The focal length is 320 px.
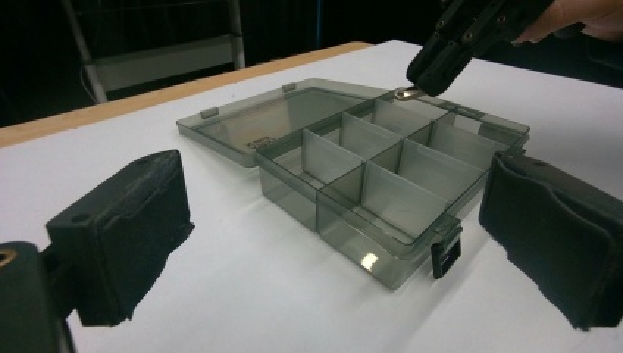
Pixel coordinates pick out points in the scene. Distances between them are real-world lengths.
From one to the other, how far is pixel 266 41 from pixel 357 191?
6.150 feet

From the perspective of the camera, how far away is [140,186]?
0.235 feet

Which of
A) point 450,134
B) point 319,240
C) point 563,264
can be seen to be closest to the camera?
point 563,264

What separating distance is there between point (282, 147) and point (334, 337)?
5.54 inches

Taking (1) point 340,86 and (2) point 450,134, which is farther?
(1) point 340,86

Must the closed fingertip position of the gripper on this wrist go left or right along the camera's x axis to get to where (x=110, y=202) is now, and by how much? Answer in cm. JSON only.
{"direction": "left", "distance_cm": 5.1}

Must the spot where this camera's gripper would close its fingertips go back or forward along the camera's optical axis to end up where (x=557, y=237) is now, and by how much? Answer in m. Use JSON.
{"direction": "back", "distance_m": 0.045}

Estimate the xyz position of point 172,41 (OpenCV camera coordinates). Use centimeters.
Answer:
(-66.2, -64.2, 151.0)

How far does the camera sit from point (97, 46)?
1374mm

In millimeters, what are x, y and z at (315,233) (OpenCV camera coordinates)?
(2, 39, 224)

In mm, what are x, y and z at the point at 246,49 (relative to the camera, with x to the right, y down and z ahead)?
(-380, -737, 1840)

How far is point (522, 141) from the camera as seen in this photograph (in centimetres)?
25.5

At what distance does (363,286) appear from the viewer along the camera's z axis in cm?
19.0

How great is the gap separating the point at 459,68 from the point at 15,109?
174.9 centimetres

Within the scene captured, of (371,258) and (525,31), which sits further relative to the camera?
(525,31)

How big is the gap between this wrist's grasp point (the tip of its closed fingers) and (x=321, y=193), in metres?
0.083

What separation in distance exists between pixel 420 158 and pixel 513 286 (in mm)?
105

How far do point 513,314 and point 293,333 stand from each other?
0.123 m

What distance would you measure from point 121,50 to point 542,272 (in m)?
1.747

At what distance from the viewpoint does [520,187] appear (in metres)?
0.076

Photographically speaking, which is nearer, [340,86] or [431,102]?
[431,102]

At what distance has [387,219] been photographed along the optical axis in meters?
0.232

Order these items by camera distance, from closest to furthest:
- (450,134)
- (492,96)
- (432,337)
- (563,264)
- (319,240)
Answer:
(563,264)
(432,337)
(319,240)
(450,134)
(492,96)

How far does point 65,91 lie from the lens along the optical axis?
4.661 feet

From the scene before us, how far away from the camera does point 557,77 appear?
0.516 metres

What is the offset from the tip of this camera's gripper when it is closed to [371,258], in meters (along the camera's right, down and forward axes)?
(0.025, 0.046, 0.077)

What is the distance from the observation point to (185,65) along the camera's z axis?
1.528m
